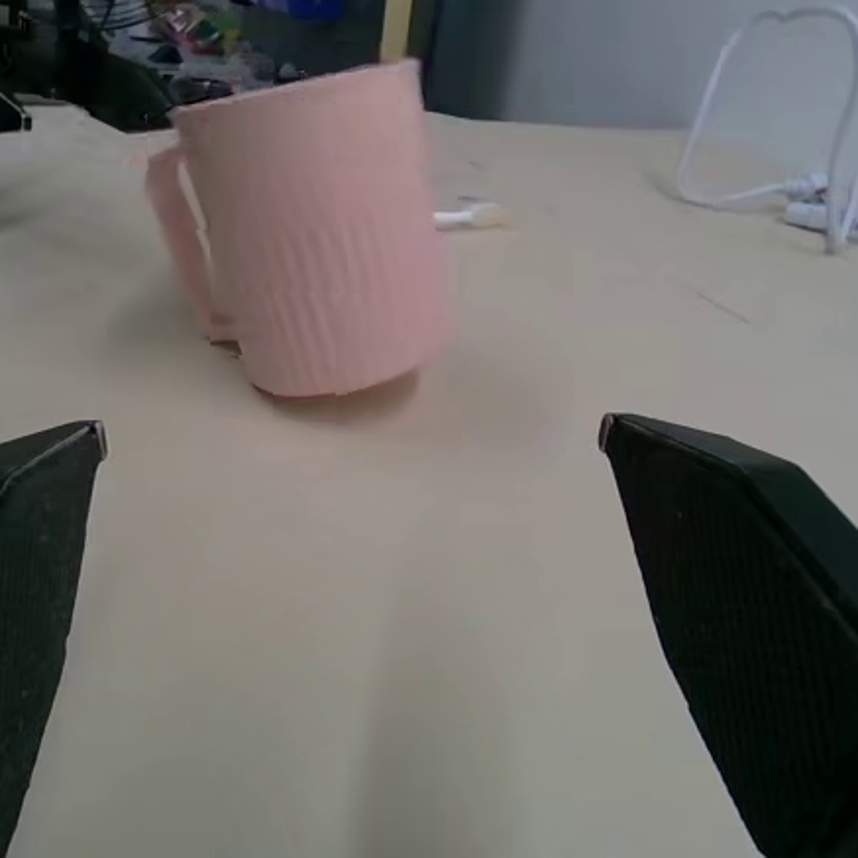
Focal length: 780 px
[request] How wide should I open the fingers to get around the mug (inches)? A rough figure will do.
[reply] ~4 in
[request] Say the depth of the mug. I need it in inches. A rough figure will do.
[reply] ~9 in
